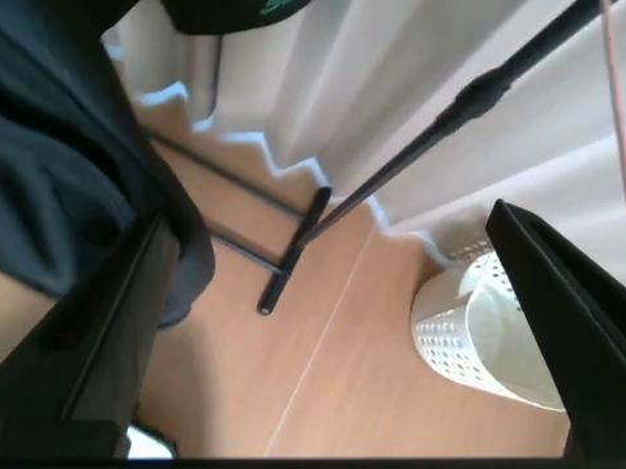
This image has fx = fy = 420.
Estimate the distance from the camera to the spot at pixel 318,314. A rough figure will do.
~1173 mm
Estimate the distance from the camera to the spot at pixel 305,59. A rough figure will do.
~797 mm
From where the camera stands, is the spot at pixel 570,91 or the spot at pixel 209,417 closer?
The spot at pixel 570,91
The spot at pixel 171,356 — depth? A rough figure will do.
~1041 mm
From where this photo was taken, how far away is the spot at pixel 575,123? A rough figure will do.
~643 mm
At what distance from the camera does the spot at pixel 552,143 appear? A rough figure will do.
~689 mm
